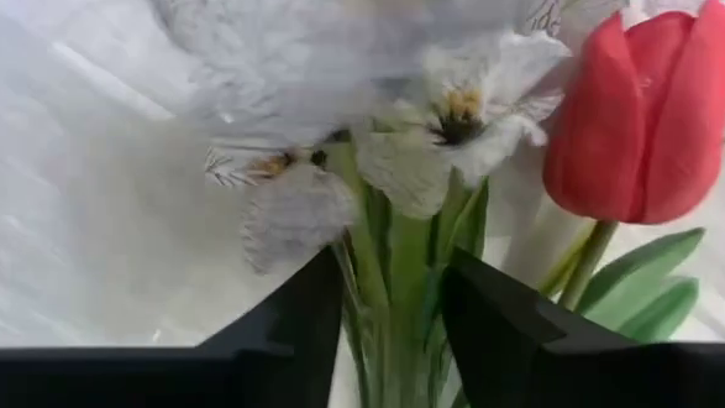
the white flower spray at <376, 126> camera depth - 0.092 m
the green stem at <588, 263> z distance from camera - 0.110 m
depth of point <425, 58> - 0.092 m
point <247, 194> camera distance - 0.100 m
